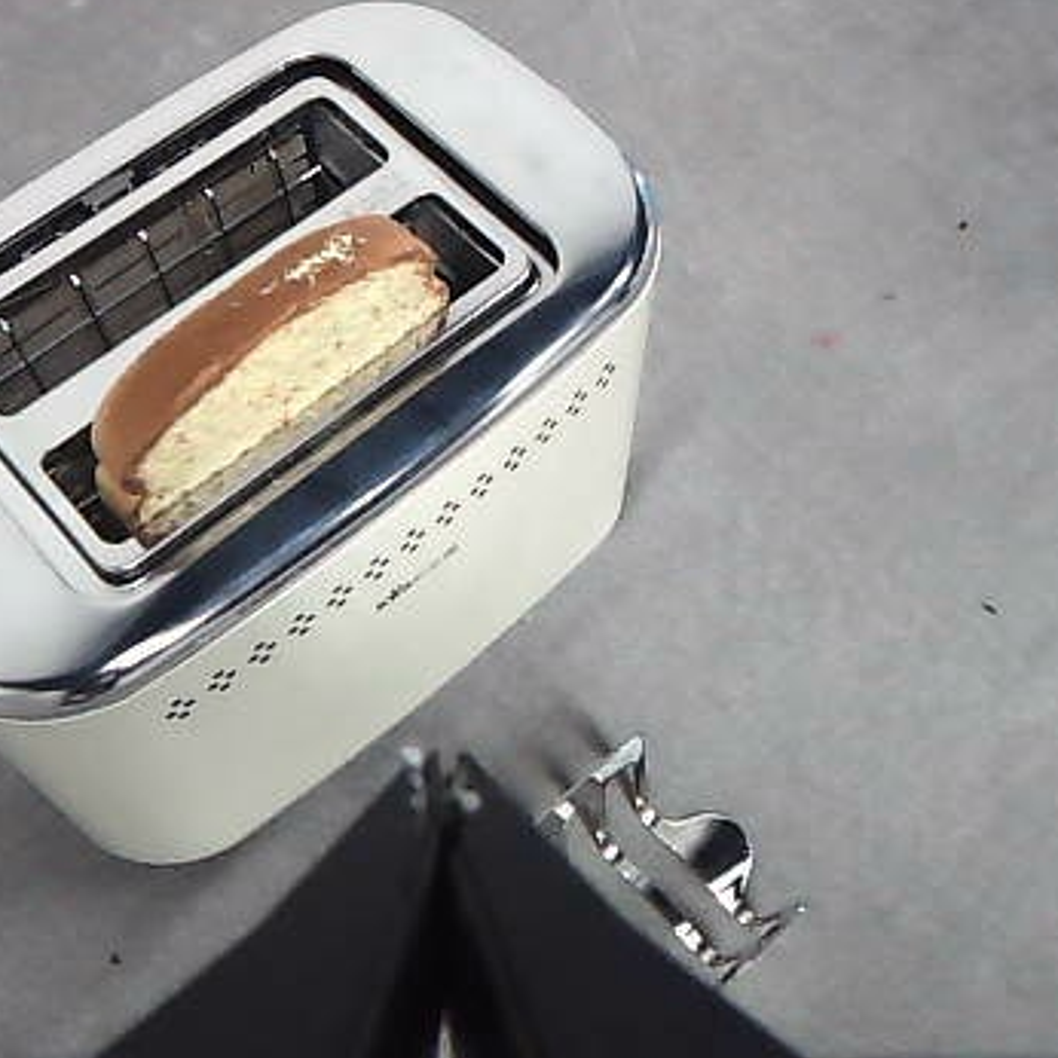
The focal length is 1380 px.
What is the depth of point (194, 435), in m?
0.339
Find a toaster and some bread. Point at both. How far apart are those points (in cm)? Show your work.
Toaster: pixel (178, 680), depth ≈ 36.6 cm
Bread: pixel (273, 353), depth ≈ 33.9 cm
Difference across the image ≈ 8.8 cm
Depth difference = 36.6 - 33.9 = 2.7 cm
Distance = √(difference across the image² + depth difference²) = √(8.8² + 2.7²) = 9.2 cm
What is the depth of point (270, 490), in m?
0.371
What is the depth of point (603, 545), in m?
0.560
